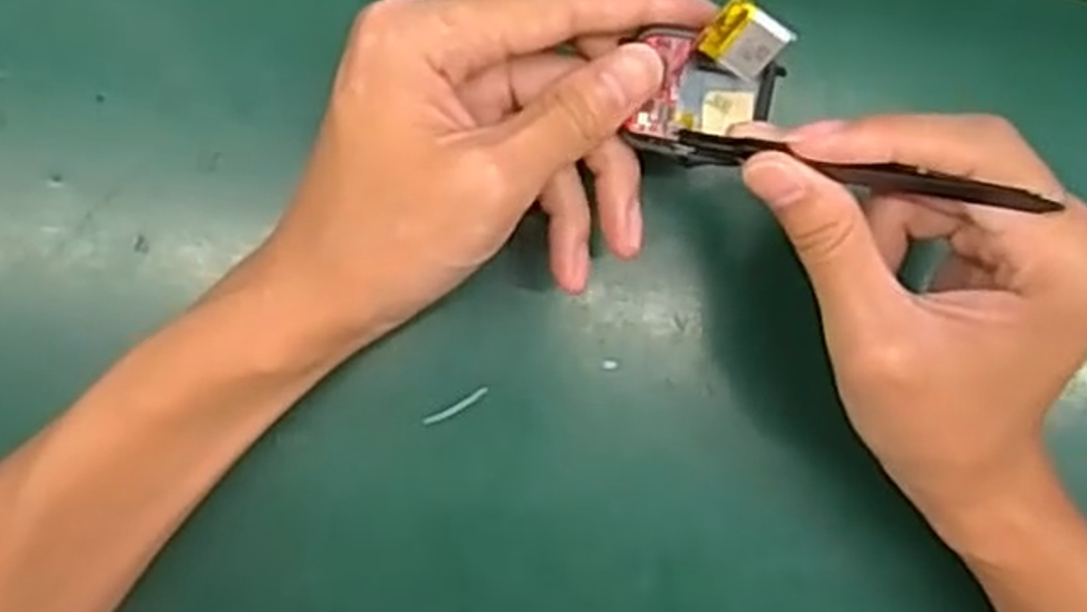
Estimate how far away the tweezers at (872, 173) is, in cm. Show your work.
Edge pixels: (631, 138), (1065, 208)
Actual span across the view ≈ 11.9 cm
Apparent span = √((1065 - 631)² + (208 - 138)²) = 440 px
Focal length ≈ 1150 px
Distance = focal length × actual span / apparent span = 1150 × 11.9 / 440 = 31.1 cm
